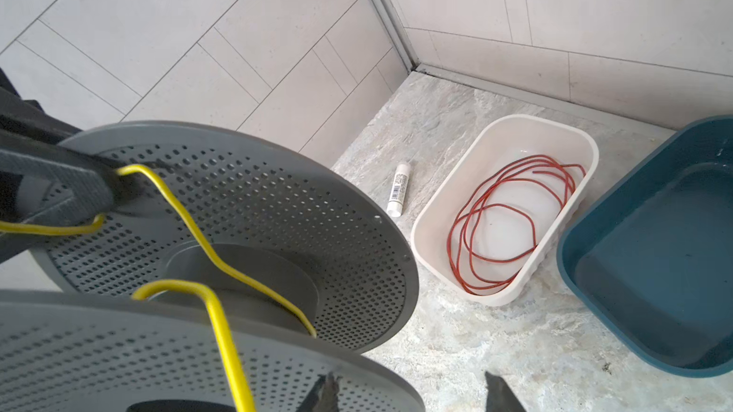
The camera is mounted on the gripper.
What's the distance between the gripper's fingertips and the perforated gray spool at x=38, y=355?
10.1 cm

